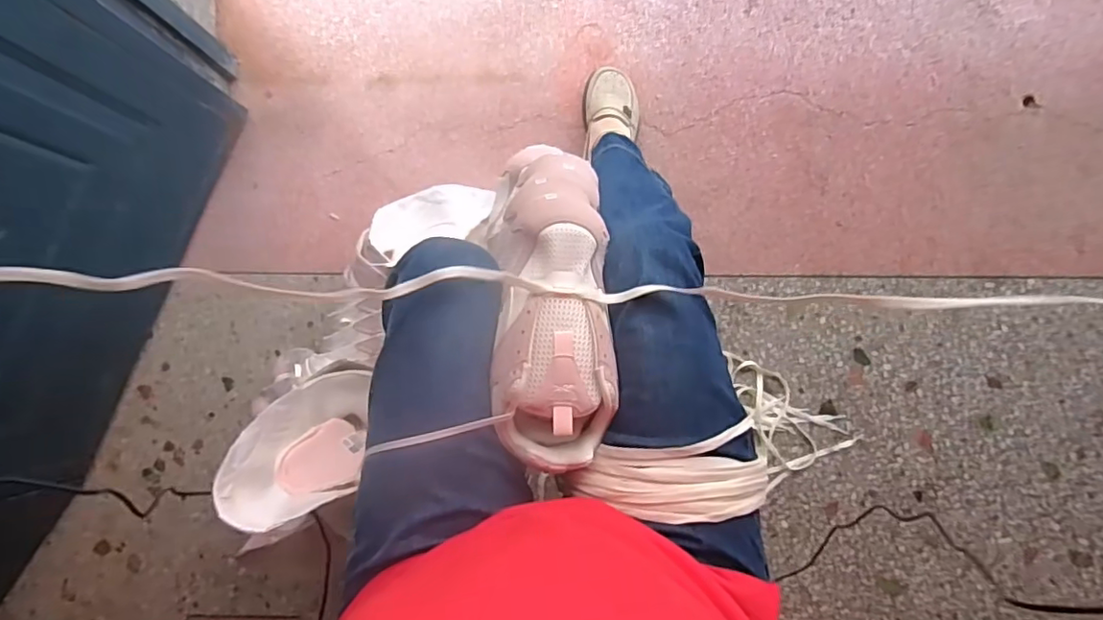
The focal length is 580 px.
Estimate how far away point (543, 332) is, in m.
0.48
